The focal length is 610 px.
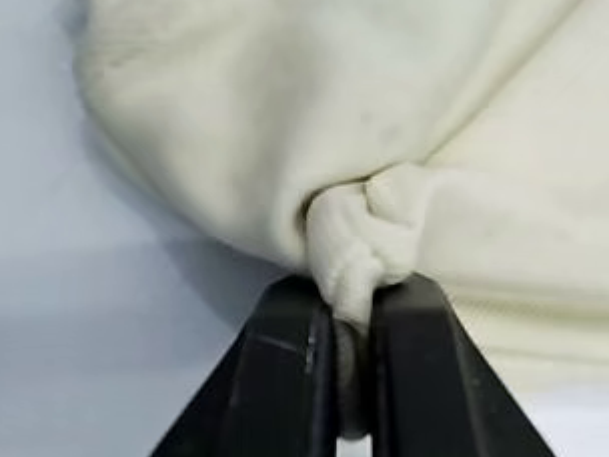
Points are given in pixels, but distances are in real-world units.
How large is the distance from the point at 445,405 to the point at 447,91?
0.180ft

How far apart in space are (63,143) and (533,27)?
8.3 cm

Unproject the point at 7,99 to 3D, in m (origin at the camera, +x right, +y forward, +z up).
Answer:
(-0.050, 0.108, 0.022)

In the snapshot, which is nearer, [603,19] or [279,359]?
[279,359]

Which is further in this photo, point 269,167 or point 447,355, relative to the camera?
point 269,167

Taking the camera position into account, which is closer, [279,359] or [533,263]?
[279,359]

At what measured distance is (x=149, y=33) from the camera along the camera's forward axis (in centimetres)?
9.6

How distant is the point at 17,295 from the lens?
10.7 centimetres

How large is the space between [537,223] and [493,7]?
0.123 feet

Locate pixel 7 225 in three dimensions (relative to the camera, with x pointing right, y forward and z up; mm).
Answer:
(-49, 107, 0)

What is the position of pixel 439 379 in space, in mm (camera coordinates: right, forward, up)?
(15, 65, -17)

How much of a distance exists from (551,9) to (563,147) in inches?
0.97

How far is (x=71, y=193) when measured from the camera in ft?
0.350

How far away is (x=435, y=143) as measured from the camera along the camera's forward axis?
98mm

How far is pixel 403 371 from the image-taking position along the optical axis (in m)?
0.066

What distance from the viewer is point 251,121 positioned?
0.093 meters

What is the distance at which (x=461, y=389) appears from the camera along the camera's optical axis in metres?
0.064

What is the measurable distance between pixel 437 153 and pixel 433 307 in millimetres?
34

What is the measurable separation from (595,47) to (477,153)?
3.2 centimetres

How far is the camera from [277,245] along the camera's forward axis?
0.089 metres

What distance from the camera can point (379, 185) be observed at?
0.301 feet
